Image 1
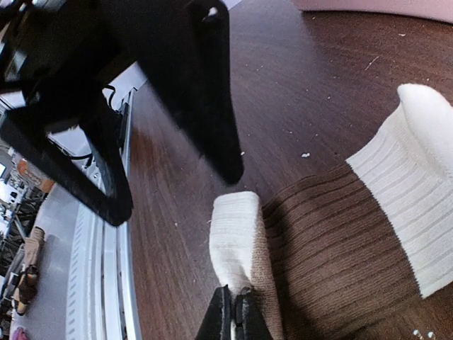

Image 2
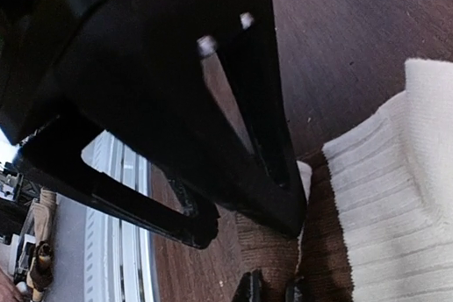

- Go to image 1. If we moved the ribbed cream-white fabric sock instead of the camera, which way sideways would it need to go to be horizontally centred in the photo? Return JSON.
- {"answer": "left"}
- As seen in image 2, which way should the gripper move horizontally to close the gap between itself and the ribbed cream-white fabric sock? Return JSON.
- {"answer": "right"}
